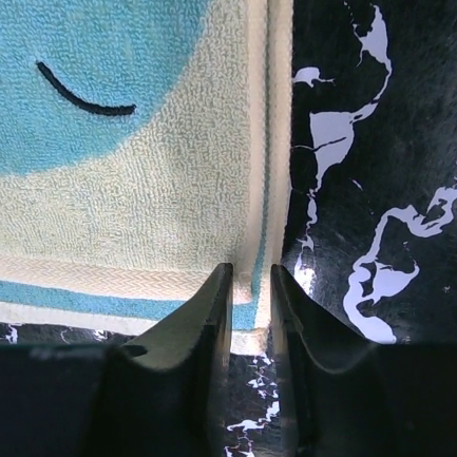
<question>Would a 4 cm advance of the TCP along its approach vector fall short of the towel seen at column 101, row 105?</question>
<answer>No.</answer>
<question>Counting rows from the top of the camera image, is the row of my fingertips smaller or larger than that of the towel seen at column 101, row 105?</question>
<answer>Larger.</answer>
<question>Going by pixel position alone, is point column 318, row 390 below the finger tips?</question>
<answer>Yes.</answer>
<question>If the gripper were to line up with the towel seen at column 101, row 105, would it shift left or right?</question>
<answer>Left.</answer>
